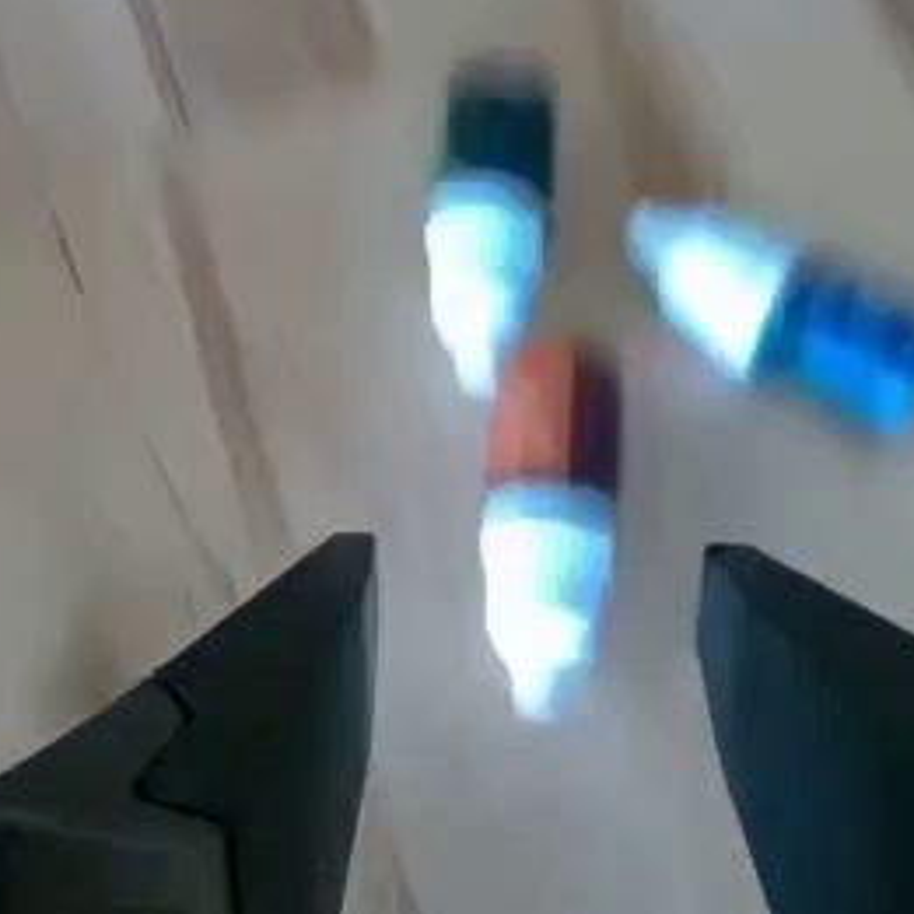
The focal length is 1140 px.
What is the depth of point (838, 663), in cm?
8.0
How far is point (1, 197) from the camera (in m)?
0.20
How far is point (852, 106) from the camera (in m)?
0.20
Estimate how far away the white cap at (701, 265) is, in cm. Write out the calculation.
Physical size ≈ 1.9 cm
Opposite edges: (676, 325), (724, 215)
Size in the image = √((724 − 676)² + (325 − 215)²) = 120 px
Depth = focal length × physical size / size in the image = 1140 × 1.9 / 120 = 18.1 cm
